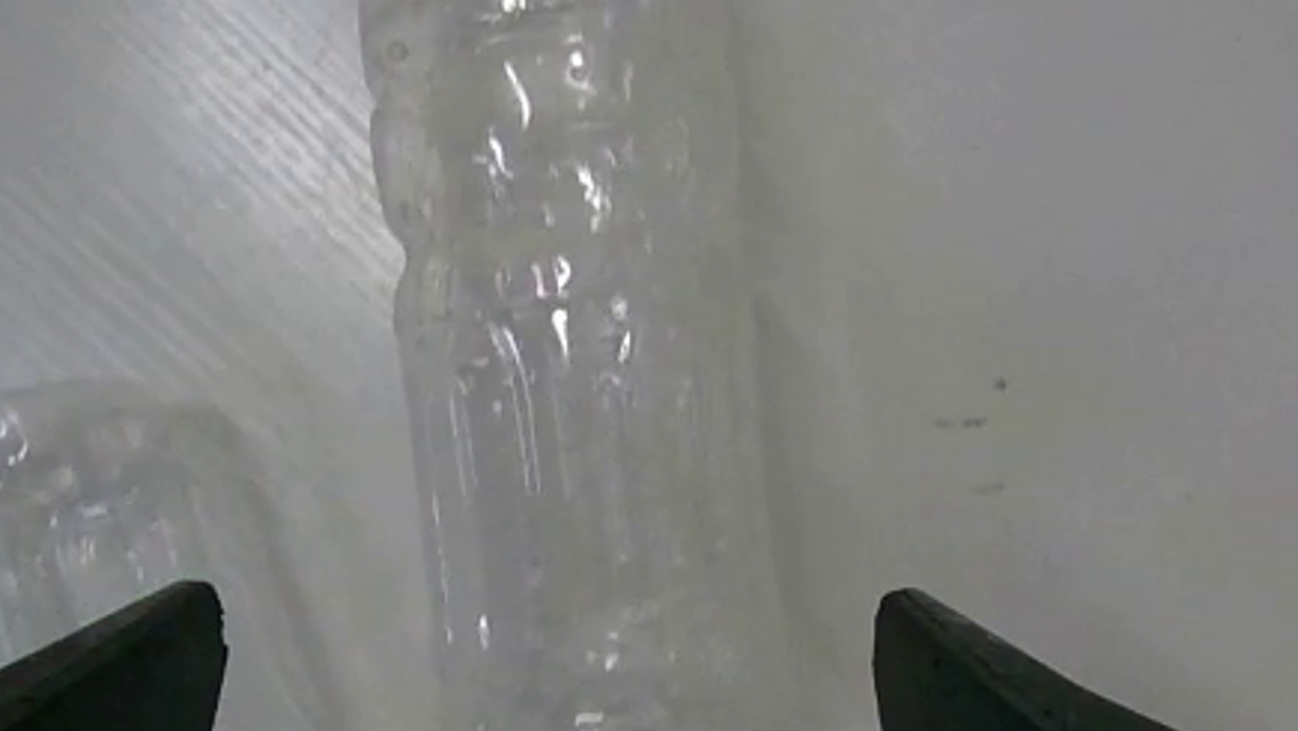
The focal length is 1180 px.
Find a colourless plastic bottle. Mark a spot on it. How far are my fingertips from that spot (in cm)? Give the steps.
Where the fingertips would meet: pixel (541, 613), depth ≈ 14.9 cm
Colourless plastic bottle: pixel (544, 1), depth ≈ 23.6 cm
Ahead = object depth - fingertip depth = 23.6 - 14.9 = 8.7 cm
Right of the fingertips ≈ -0.3 cm
Down from the fingertips ≈ -11.2 cm
Total distance = sqrt(ahead^2 + right^2 + down^2) = sqrt(8.7^2 + (-0.3)^2 + (-11.2)^2) = 14.2 cm
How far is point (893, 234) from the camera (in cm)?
23.8
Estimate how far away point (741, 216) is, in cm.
23.9
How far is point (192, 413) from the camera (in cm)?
24.3
